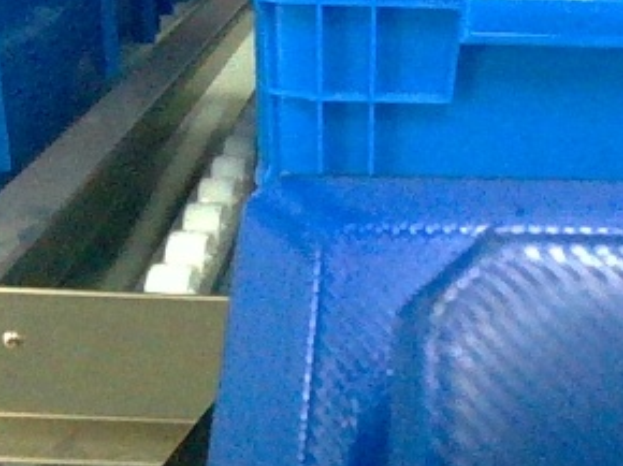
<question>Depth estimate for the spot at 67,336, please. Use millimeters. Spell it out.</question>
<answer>Four hundred sixteen millimetres.</answer>
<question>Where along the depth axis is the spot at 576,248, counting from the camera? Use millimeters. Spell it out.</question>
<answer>Seventy-six millimetres.</answer>
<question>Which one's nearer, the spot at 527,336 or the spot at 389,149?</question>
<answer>The spot at 527,336.</answer>
